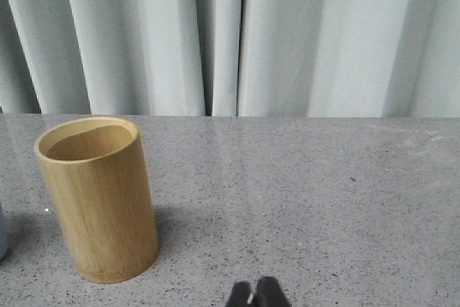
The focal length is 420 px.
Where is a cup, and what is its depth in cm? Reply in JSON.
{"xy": [121, 237], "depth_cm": 35.8}
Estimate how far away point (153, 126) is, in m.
0.66
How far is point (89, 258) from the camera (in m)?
0.36
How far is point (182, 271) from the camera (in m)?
0.40
